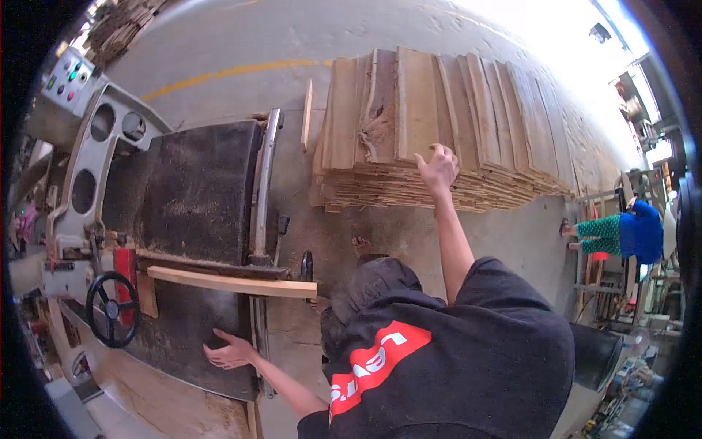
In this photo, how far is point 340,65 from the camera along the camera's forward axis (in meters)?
0.710

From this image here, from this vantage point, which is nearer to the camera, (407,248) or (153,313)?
(153,313)

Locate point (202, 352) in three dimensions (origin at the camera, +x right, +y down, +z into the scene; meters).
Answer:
(-0.434, 0.356, 0.477)

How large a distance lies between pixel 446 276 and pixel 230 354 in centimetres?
58.2

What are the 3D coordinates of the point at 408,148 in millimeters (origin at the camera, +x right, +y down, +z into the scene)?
(173, -243, 628)

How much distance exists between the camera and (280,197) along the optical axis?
143.1cm

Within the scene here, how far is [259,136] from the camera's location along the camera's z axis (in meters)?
0.633

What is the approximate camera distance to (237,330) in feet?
1.712

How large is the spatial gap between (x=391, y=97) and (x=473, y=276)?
0.610 m

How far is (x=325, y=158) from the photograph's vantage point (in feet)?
2.370

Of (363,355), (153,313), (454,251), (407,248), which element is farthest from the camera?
(407,248)

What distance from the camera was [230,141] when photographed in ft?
1.853

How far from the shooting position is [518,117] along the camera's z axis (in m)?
0.565

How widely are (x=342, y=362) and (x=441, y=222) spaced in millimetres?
344

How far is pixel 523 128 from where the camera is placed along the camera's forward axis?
1.834 ft

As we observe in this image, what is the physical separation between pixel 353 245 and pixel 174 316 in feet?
3.581

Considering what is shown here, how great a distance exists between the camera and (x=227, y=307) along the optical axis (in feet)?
1.694

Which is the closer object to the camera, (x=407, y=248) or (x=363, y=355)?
(x=363, y=355)

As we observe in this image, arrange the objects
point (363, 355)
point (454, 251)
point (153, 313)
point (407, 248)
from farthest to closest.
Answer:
point (407, 248) > point (153, 313) > point (454, 251) > point (363, 355)

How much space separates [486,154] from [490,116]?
0.532 ft

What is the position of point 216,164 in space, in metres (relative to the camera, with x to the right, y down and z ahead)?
(-0.395, -0.191, 0.555)

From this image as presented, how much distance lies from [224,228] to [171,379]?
0.605 meters
